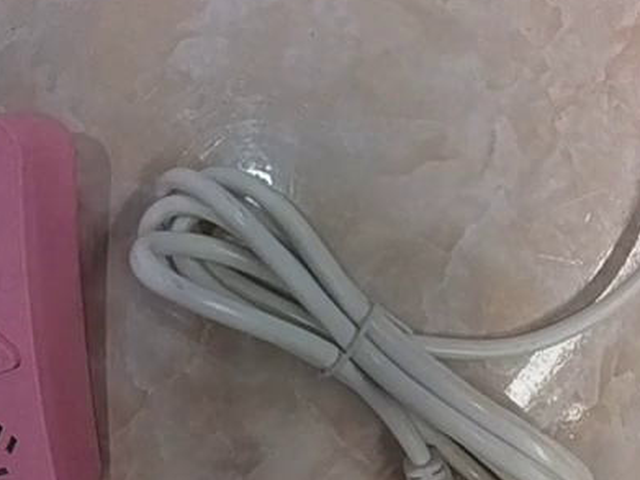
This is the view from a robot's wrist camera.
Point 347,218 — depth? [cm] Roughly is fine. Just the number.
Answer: 19
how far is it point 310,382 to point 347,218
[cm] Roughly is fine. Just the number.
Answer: 6
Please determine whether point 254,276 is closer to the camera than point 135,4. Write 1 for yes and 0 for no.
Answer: 1
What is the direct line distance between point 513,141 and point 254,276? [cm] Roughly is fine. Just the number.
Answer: 10
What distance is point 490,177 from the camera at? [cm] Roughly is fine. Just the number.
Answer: 19
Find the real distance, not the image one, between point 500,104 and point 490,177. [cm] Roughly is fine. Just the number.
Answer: 3
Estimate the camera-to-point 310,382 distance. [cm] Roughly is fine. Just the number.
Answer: 19
